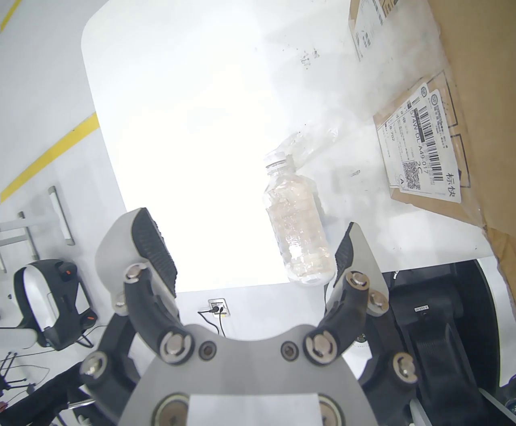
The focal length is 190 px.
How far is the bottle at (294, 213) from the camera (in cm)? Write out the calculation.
Real size: about 18.4 cm
Edges: (278, 152), (314, 285)
Size in the image = sqrt((314 - 278)^2 + (285 - 152)^2) = 138 px
Distance from the camera = focal length * real size / size in the image = 190 * 18.4 / 138 = 25.3 cm
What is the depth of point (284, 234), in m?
0.26
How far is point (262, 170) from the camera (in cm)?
29.6
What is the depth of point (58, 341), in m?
1.23
